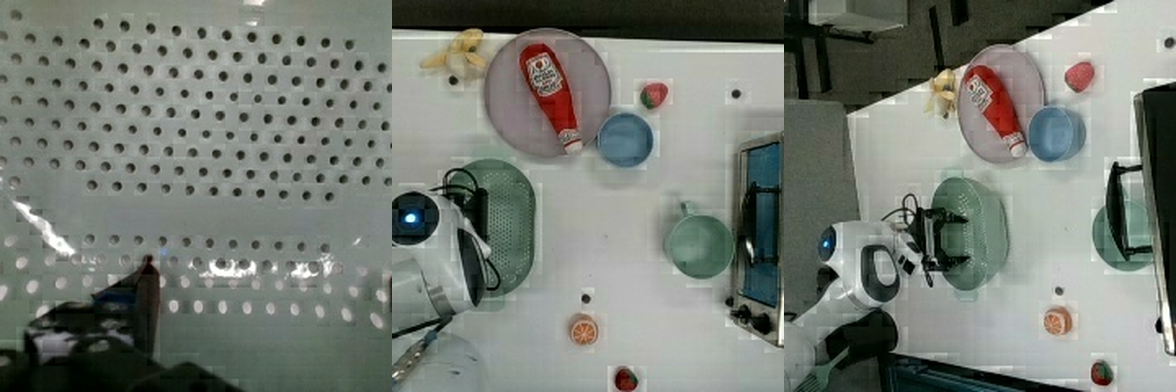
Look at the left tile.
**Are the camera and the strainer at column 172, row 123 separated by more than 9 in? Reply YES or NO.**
NO

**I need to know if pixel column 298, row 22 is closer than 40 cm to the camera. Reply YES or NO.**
YES

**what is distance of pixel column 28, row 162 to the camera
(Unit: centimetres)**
16.9 cm

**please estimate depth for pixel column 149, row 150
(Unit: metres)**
0.171 m

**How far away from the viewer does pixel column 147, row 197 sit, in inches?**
6.8 in

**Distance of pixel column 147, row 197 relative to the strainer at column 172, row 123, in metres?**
0.027 m

